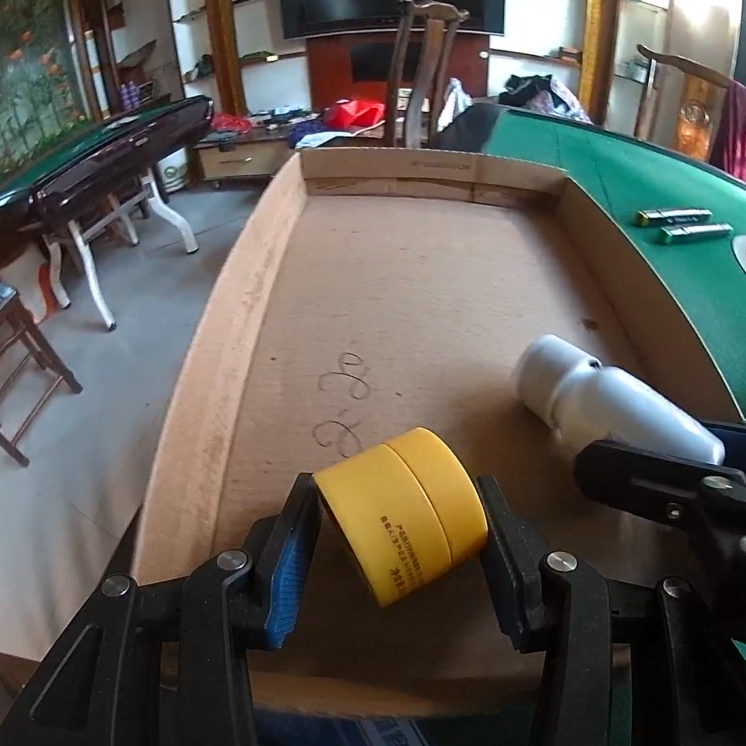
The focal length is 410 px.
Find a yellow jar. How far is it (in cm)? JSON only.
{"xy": [406, 513], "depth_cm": 8.8}
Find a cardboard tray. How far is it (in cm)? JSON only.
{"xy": [530, 179], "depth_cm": 26.3}
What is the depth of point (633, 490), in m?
0.096
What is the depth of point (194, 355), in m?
0.130
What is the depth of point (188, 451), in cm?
12.1
